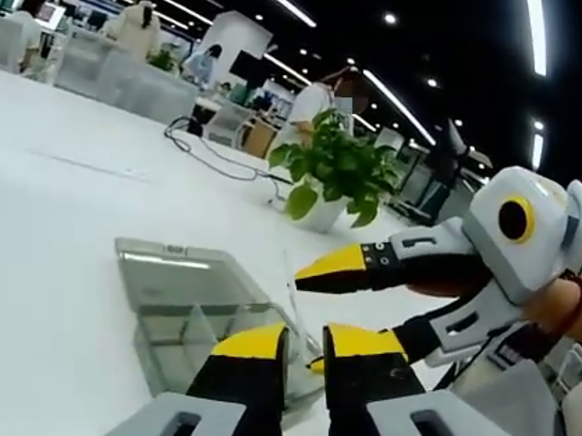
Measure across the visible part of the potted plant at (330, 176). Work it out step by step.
Physical size: about 29.2 cm
Endpoints: (286, 145), (378, 209)
Apparent size = sqrt((378 - 286)^2 + (209 - 145)^2) = 112 px
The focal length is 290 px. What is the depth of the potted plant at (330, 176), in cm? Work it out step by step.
Depth = focal length * physical size / apparent size = 290 * 29.2 / 112 = 75.6 cm
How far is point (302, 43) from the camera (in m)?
5.452
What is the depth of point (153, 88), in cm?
101.4
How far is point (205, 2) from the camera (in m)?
4.986
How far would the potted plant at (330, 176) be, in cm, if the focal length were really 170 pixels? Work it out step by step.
Depth = focal length * physical size / apparent size = 170 * 29.2 / 112 = 44.3 cm
